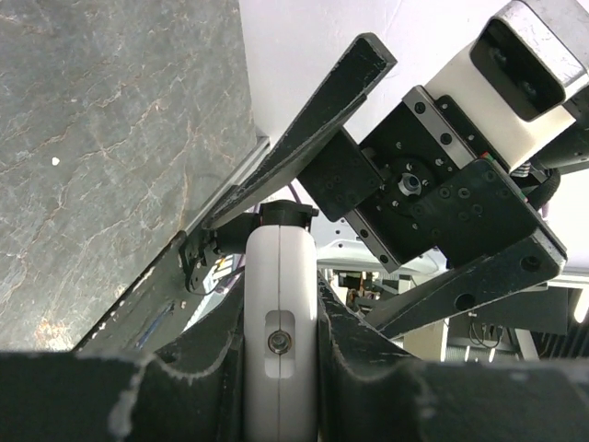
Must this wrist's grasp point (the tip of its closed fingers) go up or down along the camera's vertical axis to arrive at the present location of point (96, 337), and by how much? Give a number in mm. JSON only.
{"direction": "down", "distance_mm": 88}

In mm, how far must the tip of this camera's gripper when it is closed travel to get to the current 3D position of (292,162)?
70

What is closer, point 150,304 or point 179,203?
point 150,304

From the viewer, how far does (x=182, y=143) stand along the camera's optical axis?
0.500m

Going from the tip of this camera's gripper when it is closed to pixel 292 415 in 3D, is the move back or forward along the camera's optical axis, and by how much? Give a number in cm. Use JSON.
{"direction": "back", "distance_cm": 6.6}

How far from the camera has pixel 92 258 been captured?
354 millimetres

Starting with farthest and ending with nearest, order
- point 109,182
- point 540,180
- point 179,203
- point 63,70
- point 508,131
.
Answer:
point 179,203, point 109,182, point 63,70, point 540,180, point 508,131

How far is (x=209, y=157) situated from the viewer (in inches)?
22.67

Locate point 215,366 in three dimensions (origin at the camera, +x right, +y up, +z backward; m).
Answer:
(-0.014, -0.025, -0.068)

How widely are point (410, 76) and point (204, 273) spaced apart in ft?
1.616

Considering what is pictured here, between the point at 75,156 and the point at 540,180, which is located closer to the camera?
the point at 540,180

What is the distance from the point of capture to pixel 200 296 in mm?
552

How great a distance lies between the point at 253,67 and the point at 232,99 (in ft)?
0.440

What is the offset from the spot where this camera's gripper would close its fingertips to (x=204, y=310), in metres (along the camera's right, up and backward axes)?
(-0.126, -0.111, -0.424)

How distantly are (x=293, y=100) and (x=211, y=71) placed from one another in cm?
23.5

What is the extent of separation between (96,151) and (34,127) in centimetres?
6.6

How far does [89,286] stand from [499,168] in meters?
0.337

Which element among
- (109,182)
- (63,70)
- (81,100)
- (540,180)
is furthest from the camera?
(109,182)

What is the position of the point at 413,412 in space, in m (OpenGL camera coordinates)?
(0.012, -0.019, -0.040)

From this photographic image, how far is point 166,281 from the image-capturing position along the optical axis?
18.53 inches

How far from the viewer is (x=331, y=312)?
0.104 m

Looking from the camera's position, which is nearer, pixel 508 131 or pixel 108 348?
pixel 508 131

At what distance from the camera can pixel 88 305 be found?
0.352m

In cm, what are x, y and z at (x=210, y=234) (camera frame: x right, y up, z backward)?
(-12.0, -1.9, -56.1)

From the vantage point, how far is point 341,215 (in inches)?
9.56

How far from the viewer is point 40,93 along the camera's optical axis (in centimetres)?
29.2

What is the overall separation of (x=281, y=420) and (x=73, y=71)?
343mm
